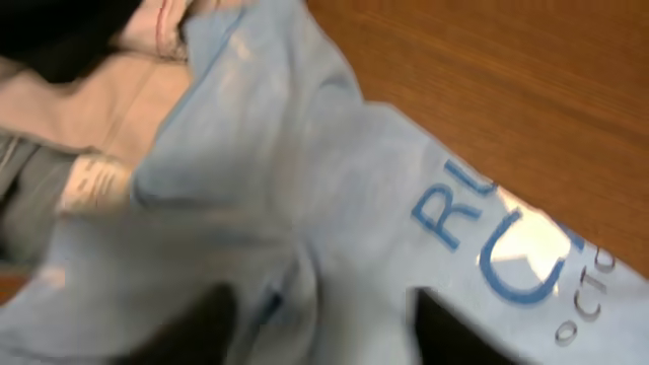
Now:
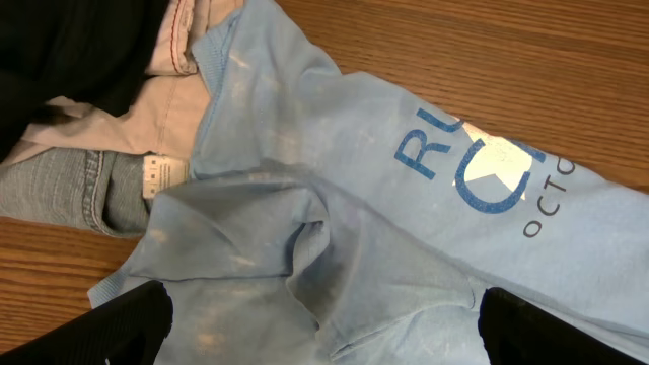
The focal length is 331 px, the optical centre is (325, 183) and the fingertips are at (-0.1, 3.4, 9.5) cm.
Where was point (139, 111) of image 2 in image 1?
[90, 90]
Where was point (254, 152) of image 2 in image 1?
[232, 171]
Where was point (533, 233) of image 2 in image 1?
[566, 338]
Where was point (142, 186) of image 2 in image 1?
[65, 196]
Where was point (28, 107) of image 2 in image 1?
out of view
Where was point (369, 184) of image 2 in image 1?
[376, 245]
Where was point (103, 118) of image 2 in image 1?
[30, 84]
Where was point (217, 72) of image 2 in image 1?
[209, 58]
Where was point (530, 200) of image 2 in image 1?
[565, 294]
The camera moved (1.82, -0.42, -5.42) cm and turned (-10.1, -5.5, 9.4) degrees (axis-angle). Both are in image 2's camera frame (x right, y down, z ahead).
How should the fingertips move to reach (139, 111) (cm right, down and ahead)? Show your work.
Same point in image 1: (90, 90)
Lens distortion: small
Corrected for the turn = (90, 90) rotated by (10.1, 5.5, -9.4) degrees = (107, 70)
Shift in y = 70 - 111 = -41 px
Pixels from centre = 70 - 183 = -113 px
Depth = (focal length × move down - pixels from centre × move ahead) / shift = (331 × (-0.42) - (-113) × (-5.42)) / (-41) = (-139.02 - 612.46) / (-41) = -751.48 / (-41) = 18.3 cm
Right of the camera = (x - centre x) × depth / focal length = (139 - 325) × 18.3 / 331 = -10.3 cm
Down from the camera = (y - centre y) × depth / focal length = (111 - 183) × 18.3 / 331 = -4.0 cm
From the fingertips = (right, down, depth) - fingertips = (-10.3, -4.0, 18.3) - (-0.1, 3.4, 9.5) = (-10.2, -7.4, 8.8) cm
Would closing now pinch that exact spot? no
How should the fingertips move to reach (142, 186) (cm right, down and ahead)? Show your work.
Same point in image 1: (65, 196)
Lens distortion: small
Corrected for the turn = (65, 196) rotated by (10.1, 5.5, -9.4) degrees = (114, 176)
Shift in x = 114 - 142 = -28 px
Pixels from centre = 114 - 325 = -211 px
Depth = (focal length × move right - pixels from centre × move ahead) / shift = (331 × 1.82 - (-211) × (-5.42)) / (-28) = (602.42 - 1143.62) / (-28) = -541.2 / (-28) = 19.3 cm
Right of the camera = (x - centre x) × depth / focal length = (142 - 325) × 19.3 / 331 = -10.7 cm
Down from the camera = (y - centre y) × depth / focal length = (186 - 183) × 19.3 / 331 = 0.2 cm
From the fingertips = (right, down, depth) - fingertips = (-10.7, 0.2, 19.3) - (-0.1, 3.4, 9.5) = (-10.6, -3.2, 9.8) cm
Would closing now pinch that exact spot? no
